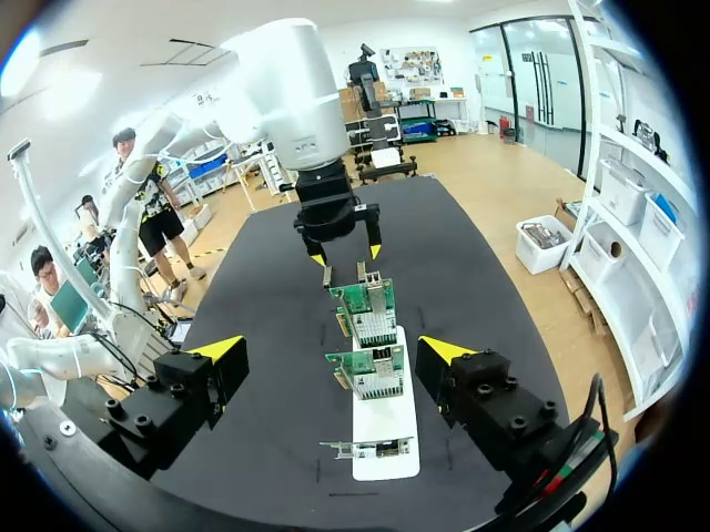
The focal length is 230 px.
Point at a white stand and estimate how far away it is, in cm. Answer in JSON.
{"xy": [388, 418], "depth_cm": 24.0}
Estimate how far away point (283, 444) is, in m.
0.236
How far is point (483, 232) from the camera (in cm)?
145.9
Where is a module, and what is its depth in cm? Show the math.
Location: (366, 310)
Opposite edges: (338, 307), (394, 302)
Span in the image = √((394 − 338)² + (307 − 302)²) = 56 px
Real span ≈ 6.2 cm
Depth = focal length × real span / span in the image = 230 × 6.2 / 56 = 25.5 cm
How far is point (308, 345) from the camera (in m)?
0.360
